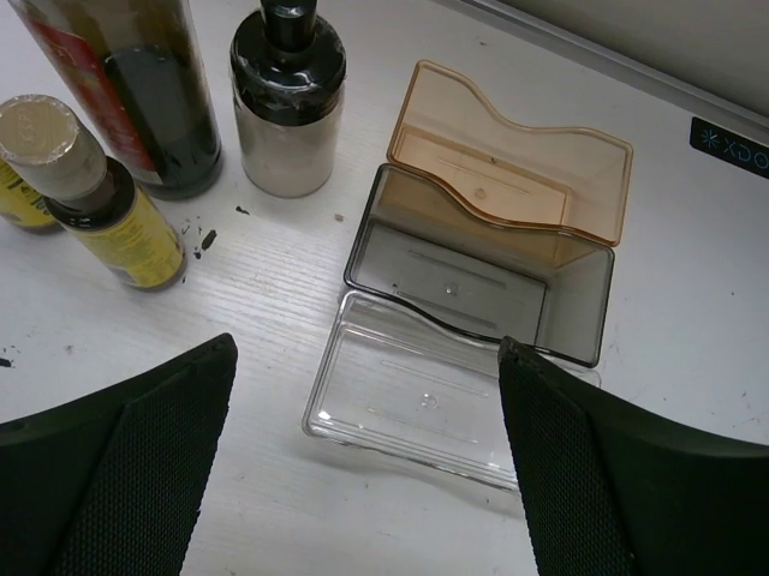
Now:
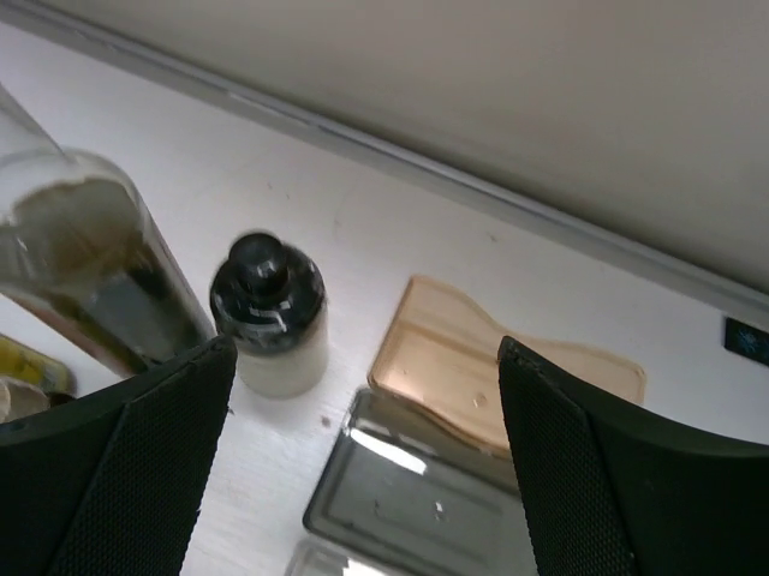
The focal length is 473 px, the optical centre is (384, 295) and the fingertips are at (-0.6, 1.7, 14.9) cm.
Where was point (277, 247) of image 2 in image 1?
out of view
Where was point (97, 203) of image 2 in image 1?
out of view
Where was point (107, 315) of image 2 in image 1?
[135, 74]
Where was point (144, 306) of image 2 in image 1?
[171, 76]
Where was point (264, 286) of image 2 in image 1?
[291, 40]
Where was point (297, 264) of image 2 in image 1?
[319, 27]
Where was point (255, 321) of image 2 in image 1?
[282, 80]
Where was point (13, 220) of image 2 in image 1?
out of view
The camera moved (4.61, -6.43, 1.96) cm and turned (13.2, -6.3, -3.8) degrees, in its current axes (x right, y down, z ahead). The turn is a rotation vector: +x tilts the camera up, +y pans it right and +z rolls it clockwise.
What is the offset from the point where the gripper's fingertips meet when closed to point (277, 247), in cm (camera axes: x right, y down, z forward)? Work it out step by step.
Match in image 1: out of view, so can't triangulate
Depth ≈ 22.0 cm
Right of the camera = (x - centre x) × depth / focal length = (277 - 384) × 22.0 / 473 = -5.0 cm
Down from the camera = (y - centre y) × depth / focal length = (247 - 295) × 22.0 / 473 = -2.2 cm
Offset = (right, down, depth) - fingertips = (-5.0, -2.2, 22.0) - (-0.6, 1.7, 14.9) = (-4.4, -3.9, 7.1) cm
Between the fingers? no
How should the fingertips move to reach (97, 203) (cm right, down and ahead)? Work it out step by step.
Match in image 1: out of view, so can't triangulate
Depth ≈ 17.8 cm
Right of the camera ≈ -11.0 cm
Down from the camera ≈ -3.5 cm
Offset = (right, down, depth) - fingertips = (-11.0, -3.5, 17.8) - (-0.6, 1.7, 14.9) = (-10.4, -5.2, 2.9) cm
Between the fingers? no
